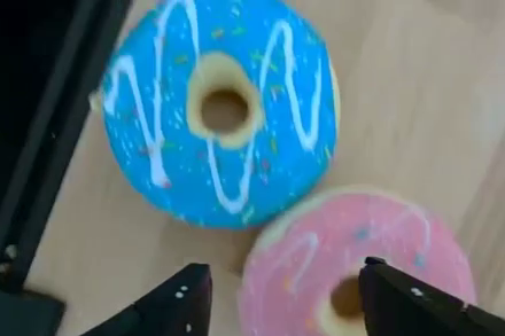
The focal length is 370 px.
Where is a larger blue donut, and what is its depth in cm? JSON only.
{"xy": [223, 185], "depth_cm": 12.2}
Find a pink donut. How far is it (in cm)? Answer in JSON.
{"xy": [354, 224], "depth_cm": 12.3}
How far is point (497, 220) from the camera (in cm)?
15.4
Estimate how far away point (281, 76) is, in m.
0.12
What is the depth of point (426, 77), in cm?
15.1
